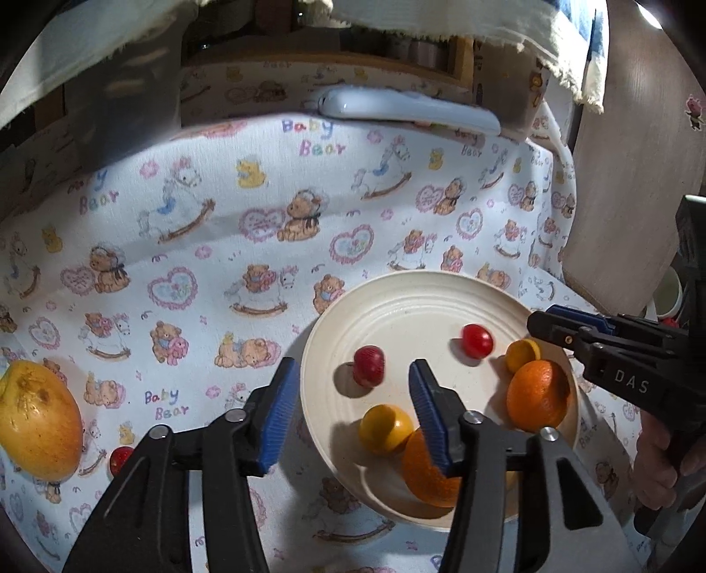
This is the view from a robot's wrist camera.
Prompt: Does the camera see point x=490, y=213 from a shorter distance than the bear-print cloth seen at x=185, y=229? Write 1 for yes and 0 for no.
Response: 0

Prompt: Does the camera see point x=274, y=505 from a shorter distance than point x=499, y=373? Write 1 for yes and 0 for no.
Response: 1

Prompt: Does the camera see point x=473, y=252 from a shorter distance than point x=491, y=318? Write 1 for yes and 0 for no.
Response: 0

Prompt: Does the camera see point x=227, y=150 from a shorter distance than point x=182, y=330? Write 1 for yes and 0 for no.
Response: 1

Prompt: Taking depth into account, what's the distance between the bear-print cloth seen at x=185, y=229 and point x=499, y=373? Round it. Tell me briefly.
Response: About 23 cm apart.

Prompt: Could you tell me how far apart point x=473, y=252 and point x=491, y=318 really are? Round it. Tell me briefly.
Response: Looks like 8 cm.

